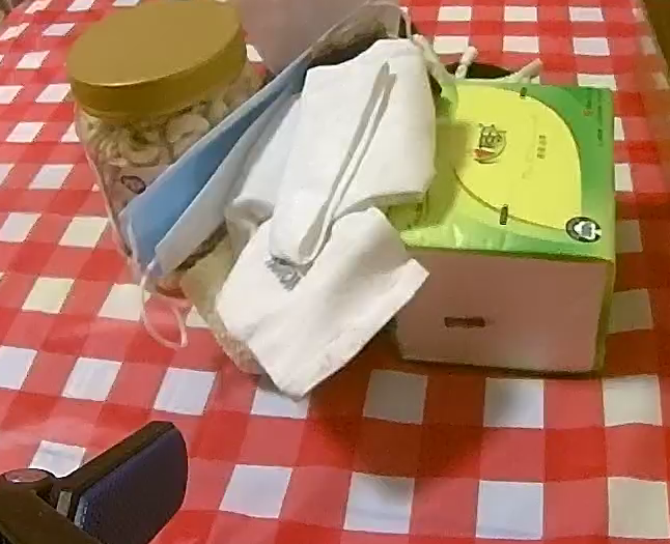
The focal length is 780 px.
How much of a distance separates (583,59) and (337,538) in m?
0.402

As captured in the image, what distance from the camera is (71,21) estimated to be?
71.1cm

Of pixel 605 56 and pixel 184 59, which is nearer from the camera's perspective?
pixel 184 59

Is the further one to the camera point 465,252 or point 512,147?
point 512,147

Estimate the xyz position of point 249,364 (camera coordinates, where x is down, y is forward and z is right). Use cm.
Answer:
(4.3, 36.2, -4.1)

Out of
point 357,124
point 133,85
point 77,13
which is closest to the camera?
point 357,124

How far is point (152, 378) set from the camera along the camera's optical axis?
393 mm

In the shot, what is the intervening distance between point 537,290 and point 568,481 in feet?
0.274

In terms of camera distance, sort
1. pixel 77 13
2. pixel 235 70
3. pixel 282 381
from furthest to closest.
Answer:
pixel 77 13 > pixel 235 70 > pixel 282 381

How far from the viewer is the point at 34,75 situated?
64.4cm

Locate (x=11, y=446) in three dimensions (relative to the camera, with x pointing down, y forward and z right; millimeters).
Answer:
(90, 371, -169)

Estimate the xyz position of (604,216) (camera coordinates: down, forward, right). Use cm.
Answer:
(-2.3, 30.6, 11.0)

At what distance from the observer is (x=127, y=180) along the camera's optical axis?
382 millimetres

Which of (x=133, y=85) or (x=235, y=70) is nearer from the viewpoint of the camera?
(x=133, y=85)

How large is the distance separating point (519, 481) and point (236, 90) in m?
0.232

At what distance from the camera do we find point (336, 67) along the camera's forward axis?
354mm

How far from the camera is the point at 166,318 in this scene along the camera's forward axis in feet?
1.384

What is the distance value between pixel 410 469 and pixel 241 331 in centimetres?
9.5

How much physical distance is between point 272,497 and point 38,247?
0.821 feet

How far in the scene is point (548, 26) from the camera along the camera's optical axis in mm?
586

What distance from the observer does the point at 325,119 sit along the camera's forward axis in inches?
13.34

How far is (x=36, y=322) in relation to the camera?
431 mm

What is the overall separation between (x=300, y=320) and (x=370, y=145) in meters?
0.080
